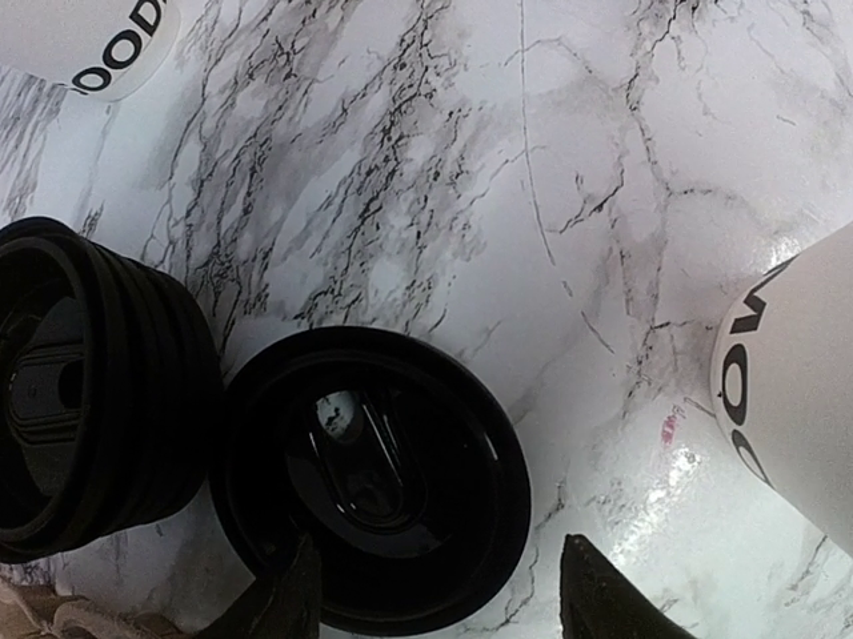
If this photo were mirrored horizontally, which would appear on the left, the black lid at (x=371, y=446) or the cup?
the black lid
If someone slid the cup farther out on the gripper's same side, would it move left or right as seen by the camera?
left
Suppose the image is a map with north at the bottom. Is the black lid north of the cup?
yes
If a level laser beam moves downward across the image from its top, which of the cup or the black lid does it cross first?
the cup
